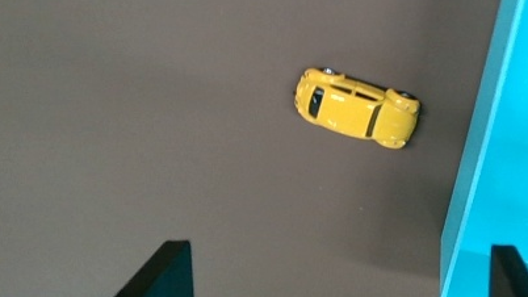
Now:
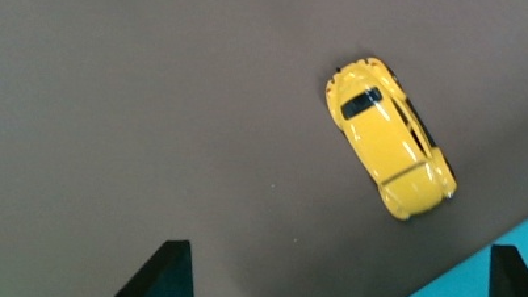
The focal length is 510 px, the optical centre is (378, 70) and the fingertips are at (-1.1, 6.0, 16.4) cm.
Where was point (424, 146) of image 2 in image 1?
[374, 96]
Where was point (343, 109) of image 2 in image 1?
[311, 113]
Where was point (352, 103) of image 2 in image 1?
[313, 105]
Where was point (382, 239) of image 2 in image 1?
[405, 165]
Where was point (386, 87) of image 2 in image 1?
[325, 81]
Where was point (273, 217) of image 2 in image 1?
[337, 204]
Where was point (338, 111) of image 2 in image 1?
[309, 116]
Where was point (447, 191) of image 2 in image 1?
[411, 109]
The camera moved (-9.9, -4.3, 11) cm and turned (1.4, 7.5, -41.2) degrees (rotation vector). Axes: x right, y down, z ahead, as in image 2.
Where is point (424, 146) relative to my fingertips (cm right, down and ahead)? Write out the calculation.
Match in image 1: (374, 96)
Lens distortion: small
Without the rotation = (374, 96) rotated by (-1.4, -7.5, 41.2) degrees = (292, 75)
Parallax in x = 292 − 424 = -132 px
Pixels from centre = 292 − 378 = -86 px
Depth = (focal length × move right − pixels from centre × move ahead) ÷ parallax = (510 × (-9.9) − (-86) × 11) ÷ (-132) = (-5049 − (-946)) ÷ (-132) = -4103 ÷ (-132) = 31.1 cm
Right of the camera = (x − centre x) × depth ÷ focal length = (424 − 378) × 31.1 ÷ 510 = 2.8 cm
Down from the camera = (y − centre y) × depth ÷ focal length = (146 − 70) × 31.1 ÷ 510 = 4.6 cm
Offset = (right, down, depth) − fingertips = (2.8, 4.6, 31.1) − (-1.1, 6.0, 16.4) = (3.9, -1.4, 14.7) cm
Between the fingers? no
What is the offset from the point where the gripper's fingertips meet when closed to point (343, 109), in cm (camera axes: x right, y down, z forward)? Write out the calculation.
Match in image 1: (311, 113)
Lens distortion: small
Without the rotation = (311, 113) rotated by (-1.4, -7.5, 41.2) degrees = (230, 46)
Parallax in x = 230 − 343 = -113 px
Pixels from centre = 230 − 378 = -148 px
Depth = (focal length × move right − pixels from centre × move ahead) ÷ parallax = (510 × (-9.9) − (-148) × 11) ÷ (-113) = (-5049 − (-1628)) ÷ (-113) = -3421 ÷ (-113) = 30.3 cm
Right of the camera = (x − centre x) × depth ÷ focal length = (343 − 378) × 30.3 ÷ 510 = -2.1 cm
Down from the camera = (y − centre y) × depth ÷ focal length = (109 − 70) × 30.3 ÷ 510 = 2.3 cm
Offset = (right, down, depth) − fingertips = (-2.1, 2.3, 30.3) − (-1.1, 6.0, 16.4) = (-1.0, -3.7, 13.9) cm
Between the fingers? no
